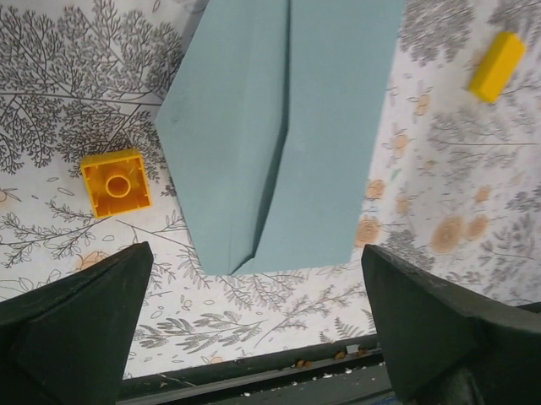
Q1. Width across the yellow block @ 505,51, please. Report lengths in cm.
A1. 2.7 centimeters

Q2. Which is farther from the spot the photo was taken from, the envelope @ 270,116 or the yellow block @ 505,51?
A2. The yellow block

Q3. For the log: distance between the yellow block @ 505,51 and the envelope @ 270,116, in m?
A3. 0.205 meters

